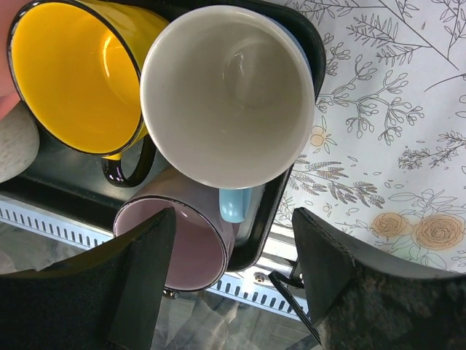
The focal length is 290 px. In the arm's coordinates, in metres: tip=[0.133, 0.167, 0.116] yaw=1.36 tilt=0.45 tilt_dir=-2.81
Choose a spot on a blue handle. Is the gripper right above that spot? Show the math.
Blue handle: pixel (234, 204)
Going straight down, the gripper lands at: (240, 201)
Offset right in the image: about -0.003 m
Offset up in the image: about -0.003 m
Image right, in the arm's axes = (cos(yaw), sin(yaw)) = (cos(1.36), sin(1.36)) = (0.209, 0.978)
Image up, in the arm's axes = (-sin(yaw), cos(yaw)) = (-0.978, 0.209)
Move = offset right * image right + offset up * image up = -0.003 * (0.209, 0.978) + (-0.003) * (-0.978, 0.209) = (0.002, -0.004) m
Goal = tip + move = (0.133, 0.167) + (0.002, -0.004) = (0.135, 0.163) m
Distance to move = sqrt(0.002^2 + (-0.004)^2) = 0.004 m
Lined up (within 0.02 m)? 0.004 < 0.02, so yes
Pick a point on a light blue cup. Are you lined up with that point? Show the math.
Light blue cup: pixel (227, 91)
Going straight down, the gripper lands at: (240, 201)
Offset right in the image: about -0.031 m
Offset up in the image: about 0.043 m
Image right, in the arm's axes = (cos(yaw), sin(yaw)) = (cos(1.36), sin(1.36)) = (0.209, 0.978)
Image up, in the arm's axes = (-sin(yaw), cos(yaw)) = (-0.978, 0.209)
Move = offset right * image right + offset up * image up = -0.031 * (0.209, 0.978) + 0.043 * (-0.978, 0.209) = (-0.049, -0.021) m
Goal = tip + move = (0.133, 0.167) + (-0.049, -0.021) = (0.084, 0.146) m
Distance to move = sqrt((-0.049)^2 + (-0.021)^2) = 0.053 m
Lined up (within 0.02 m)? 0.053 >= 0.02, so no
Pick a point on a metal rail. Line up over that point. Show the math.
Metal rail: pixel (240, 295)
Going straight down, the gripper lands at: (240, 201)
Offset right in the image: about -0.023 m
Offset up in the image: about -0.199 m
Image right, in the arm's axes = (cos(yaw), sin(yaw)) = (cos(1.36), sin(1.36)) = (0.209, 0.978)
Image up, in the arm's axes = (-sin(yaw), cos(yaw)) = (-0.978, 0.209)
Move = offset right * image right + offset up * image up = -0.023 * (0.209, 0.978) + (-0.199) * (-0.978, 0.209) = (0.190, -0.064) m
Goal = tip + move = (0.133, 0.167) + (0.190, -0.064) = (0.323, 0.103) m
Distance to move = sqrt(0.190^2 + (-0.064)^2) = 0.200 m
Lined up before moving (within 0.02 m)? 0.200 >= 0.02, so no
